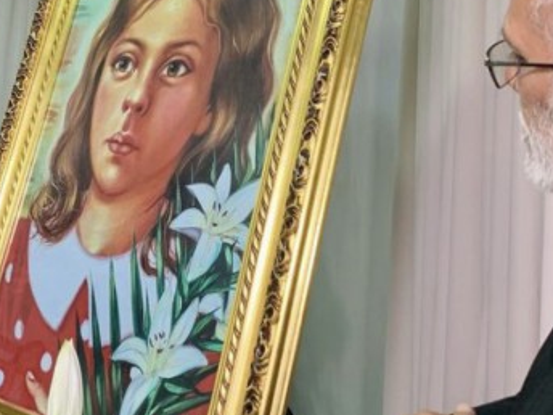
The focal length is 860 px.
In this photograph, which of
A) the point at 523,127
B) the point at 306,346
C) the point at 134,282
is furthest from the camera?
the point at 306,346

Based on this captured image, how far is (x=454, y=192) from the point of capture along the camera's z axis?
226 centimetres

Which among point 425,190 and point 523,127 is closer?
point 523,127

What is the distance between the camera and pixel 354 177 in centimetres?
380

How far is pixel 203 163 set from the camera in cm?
142

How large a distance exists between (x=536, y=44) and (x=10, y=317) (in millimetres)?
1128

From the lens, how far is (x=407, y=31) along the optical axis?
2767mm

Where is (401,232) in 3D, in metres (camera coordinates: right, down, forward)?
(0.38, 0.07, 2.71)

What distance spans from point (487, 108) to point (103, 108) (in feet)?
3.22

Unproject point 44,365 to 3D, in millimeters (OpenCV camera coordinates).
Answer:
(-417, 285, 1519)

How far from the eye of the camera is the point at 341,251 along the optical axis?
399 cm

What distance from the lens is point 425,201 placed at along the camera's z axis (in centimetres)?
253

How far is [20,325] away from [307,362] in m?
2.97

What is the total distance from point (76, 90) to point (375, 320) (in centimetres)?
199

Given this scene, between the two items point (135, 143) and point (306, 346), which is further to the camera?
point (306, 346)

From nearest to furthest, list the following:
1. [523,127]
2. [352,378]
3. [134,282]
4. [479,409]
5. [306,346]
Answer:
1. [523,127]
2. [479,409]
3. [134,282]
4. [352,378]
5. [306,346]

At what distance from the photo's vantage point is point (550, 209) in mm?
1662

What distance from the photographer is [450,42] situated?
231 centimetres

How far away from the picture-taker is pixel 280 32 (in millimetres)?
1406

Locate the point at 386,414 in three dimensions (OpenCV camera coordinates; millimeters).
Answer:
(334, 639, 2780)

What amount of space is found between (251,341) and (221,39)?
21.2 inches

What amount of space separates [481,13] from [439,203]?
54cm

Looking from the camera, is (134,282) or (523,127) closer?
(523,127)
